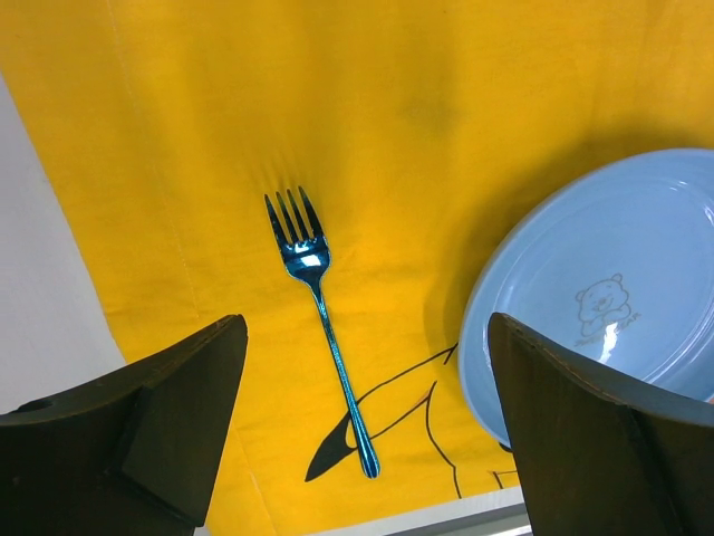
The left/right gap between the gripper fingers and the fork at (306,256) measures 3.0 centimeters to the left.
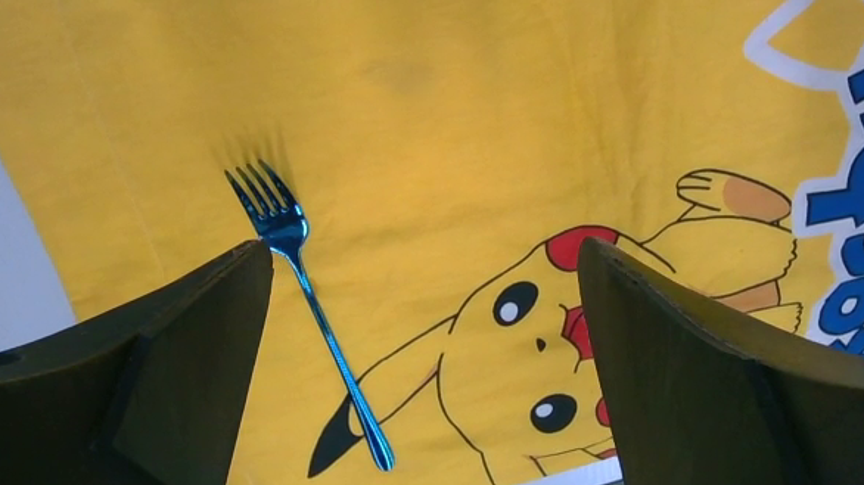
The left/right gap between the gripper fingers and the fork at (279,217) measures 6.8 centimeters to the left.
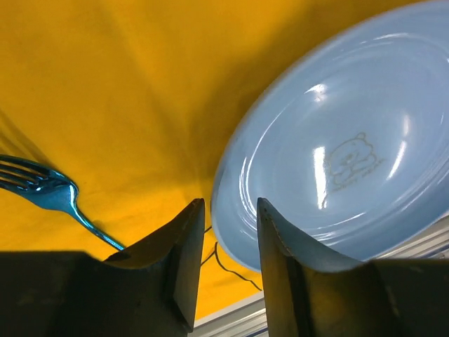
The left/right gap between the gripper fingers and the fork at (44,186) measures 9.2 centimeters to the left.
